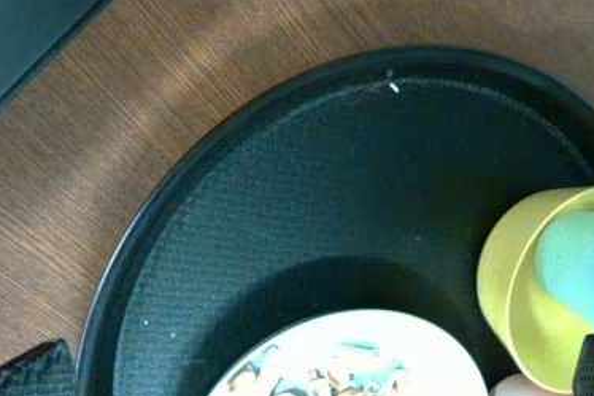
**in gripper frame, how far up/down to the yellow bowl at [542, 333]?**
14.2 cm down.

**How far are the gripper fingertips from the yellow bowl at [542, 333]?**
~25.1 cm.

